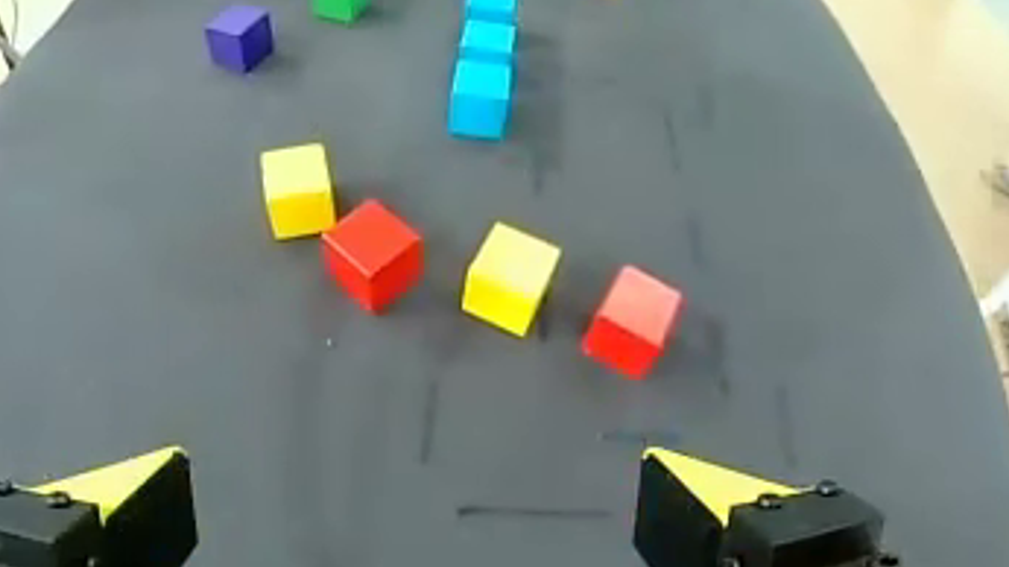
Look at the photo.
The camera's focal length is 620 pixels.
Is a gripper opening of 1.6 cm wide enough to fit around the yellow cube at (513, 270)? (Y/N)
N
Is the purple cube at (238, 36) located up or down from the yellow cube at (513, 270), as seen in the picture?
Up
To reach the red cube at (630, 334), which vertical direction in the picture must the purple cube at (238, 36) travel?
Down
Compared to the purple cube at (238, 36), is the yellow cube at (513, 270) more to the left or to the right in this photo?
Right
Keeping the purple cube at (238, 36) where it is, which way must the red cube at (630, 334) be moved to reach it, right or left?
Left
